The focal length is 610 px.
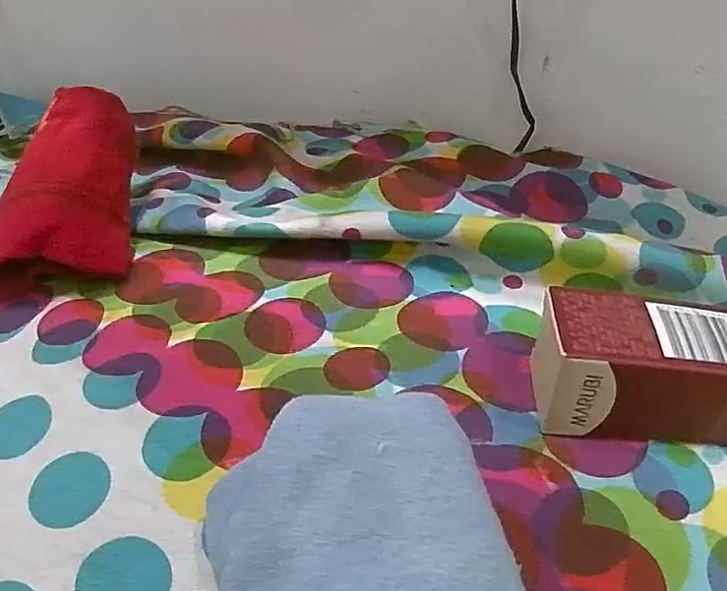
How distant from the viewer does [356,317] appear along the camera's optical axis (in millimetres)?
191

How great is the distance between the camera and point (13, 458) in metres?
0.149

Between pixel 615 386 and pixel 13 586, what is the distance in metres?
0.157

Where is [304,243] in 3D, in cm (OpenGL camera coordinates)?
(-2.2, 2.0, -22.6)

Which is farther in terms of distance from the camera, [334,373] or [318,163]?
[318,163]

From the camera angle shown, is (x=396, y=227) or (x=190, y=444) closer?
(x=190, y=444)

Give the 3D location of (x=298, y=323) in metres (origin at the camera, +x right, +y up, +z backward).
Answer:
(-0.020, -0.008, -0.189)

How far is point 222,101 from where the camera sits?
33.1 cm

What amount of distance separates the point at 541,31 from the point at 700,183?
102mm

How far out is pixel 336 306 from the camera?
0.195 metres

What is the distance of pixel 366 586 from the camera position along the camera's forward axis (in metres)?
0.084

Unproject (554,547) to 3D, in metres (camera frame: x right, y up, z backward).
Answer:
(0.044, -0.056, -0.125)

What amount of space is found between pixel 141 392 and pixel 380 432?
9.0cm

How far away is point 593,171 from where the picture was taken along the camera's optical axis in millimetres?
262

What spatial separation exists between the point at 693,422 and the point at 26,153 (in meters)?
0.246

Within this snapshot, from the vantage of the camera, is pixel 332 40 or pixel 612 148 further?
pixel 332 40

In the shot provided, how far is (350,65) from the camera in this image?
29.6 cm

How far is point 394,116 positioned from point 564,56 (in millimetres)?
91

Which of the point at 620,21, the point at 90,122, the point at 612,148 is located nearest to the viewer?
the point at 90,122

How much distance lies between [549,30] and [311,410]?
220mm

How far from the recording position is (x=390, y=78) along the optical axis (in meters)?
0.294

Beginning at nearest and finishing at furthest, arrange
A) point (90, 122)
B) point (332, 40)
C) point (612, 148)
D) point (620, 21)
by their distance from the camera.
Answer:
point (90, 122) → point (620, 21) → point (612, 148) → point (332, 40)

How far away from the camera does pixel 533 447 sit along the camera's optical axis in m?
0.148
